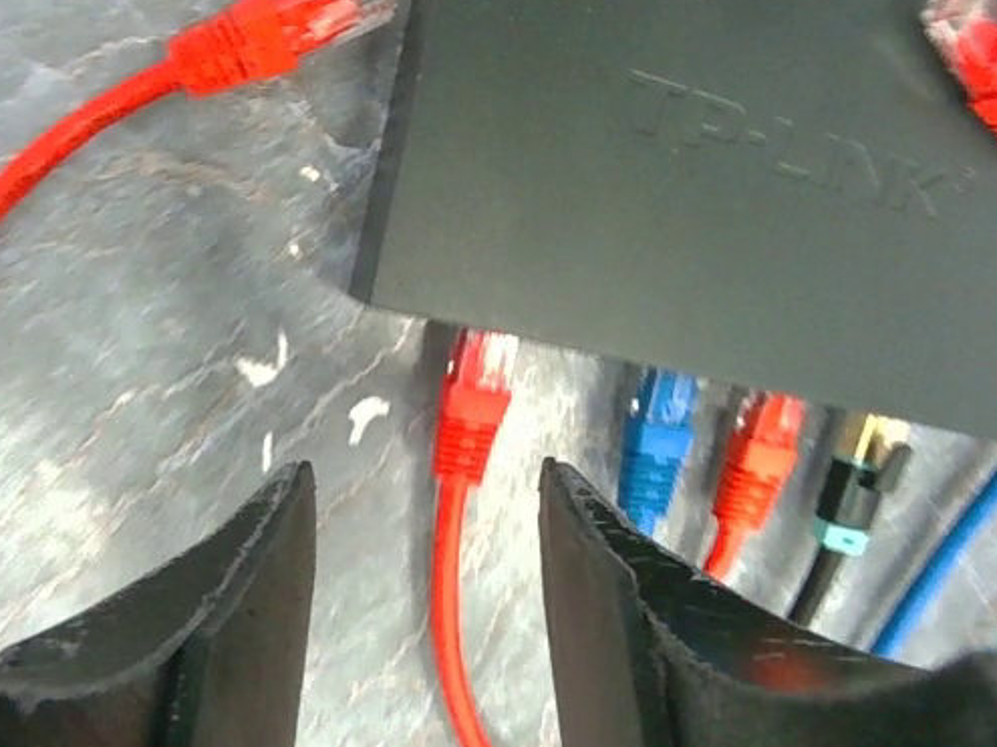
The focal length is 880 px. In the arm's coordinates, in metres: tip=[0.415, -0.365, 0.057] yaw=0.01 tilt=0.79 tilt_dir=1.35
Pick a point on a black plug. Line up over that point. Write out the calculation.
Black plug: pixel (863, 484)
Going straight down, the gripper lands at: (384, 438)
Offset right in the image ≈ 0.113 m
Offset up in the image ≈ -0.013 m
Image right, in the arm's axes = (cos(yaw), sin(yaw)) = (cos(0.01), sin(0.01)) = (1.000, 0.010)
Image up, in the arm's axes = (-sin(yaw), cos(yaw)) = (-0.010, 1.000)
Move = offset right · image right + offset up · image up = 0.113 · (1.000, 0.010) + (-0.013) · (-0.010, 1.000) = (0.113, -0.012) m
New position = tip + move = (0.415, -0.365) + (0.113, -0.012) = (0.528, -0.377) m
Length of the move = √(0.113² + (-0.012)²) = 0.114 m
Lined up to begin with (within 0.02 m)? 0.114 ≥ 0.02, so no
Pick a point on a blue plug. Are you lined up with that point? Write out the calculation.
Blue plug: pixel (661, 437)
Going straight down, the gripper lands at: (384, 438)
Offset right in the image ≈ 0.059 m
Offset up in the image ≈ 0.000 m
Image right, in the arm's axes = (cos(yaw), sin(yaw)) = (cos(0.01), sin(0.01)) = (1.000, 0.010)
Image up, in the arm's axes = (-sin(yaw), cos(yaw)) = (-0.010, 1.000)
Move = offset right · image right + offset up · image up = 0.059 · (1.000, 0.010) + 0.000 · (-0.010, 1.000) = (0.059, 0.001) m
New position = tip + move = (0.415, -0.365) + (0.059, 0.001) = (0.474, -0.364) m
Length of the move = √(0.059² + 0.001²) = 0.059 m
Lined up (within 0.02 m)? 0.059 ≥ 0.02, so no
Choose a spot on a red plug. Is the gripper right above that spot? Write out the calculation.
Red plug: pixel (472, 393)
Going straight down, the gripper lands at: (384, 438)
Offset right in the image ≈ 0.015 m
Offset up in the image ≈ 0.012 m
Image right, in the arm's axes = (cos(yaw), sin(yaw)) = (cos(0.01), sin(0.01)) = (1.000, 0.010)
Image up, in the arm's axes = (-sin(yaw), cos(yaw)) = (-0.010, 1.000)
Move = offset right · image right + offset up · image up = 0.015 · (1.000, 0.010) + 0.012 · (-0.010, 1.000) = (0.015, 0.012) m
New position = tip + move = (0.415, -0.365) + (0.015, 0.012) = (0.430, -0.353) m
Length of the move = √(0.015² + 0.012²) = 0.019 m
Lined up (within 0.02 m)? 0.019 < 0.02, so yes
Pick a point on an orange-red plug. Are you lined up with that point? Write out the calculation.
Orange-red plug: pixel (768, 454)
Going straight down, the gripper lands at: (384, 438)
Offset right in the image ≈ 0.087 m
Offset up in the image ≈ -0.005 m
Image right, in the arm's axes = (cos(yaw), sin(yaw)) = (cos(0.01), sin(0.01)) = (1.000, 0.010)
Image up, in the arm's axes = (-sin(yaw), cos(yaw)) = (-0.010, 1.000)
Move = offset right · image right + offset up · image up = 0.087 · (1.000, 0.010) + (-0.005) · (-0.010, 1.000) = (0.087, -0.004) m
New position = tip + move = (0.415, -0.365) + (0.087, -0.004) = (0.502, -0.369) m
Length of the move = √(0.087² + (-0.004)²) = 0.087 m
Lined up (within 0.02 m)? 0.087 ≥ 0.02, so no
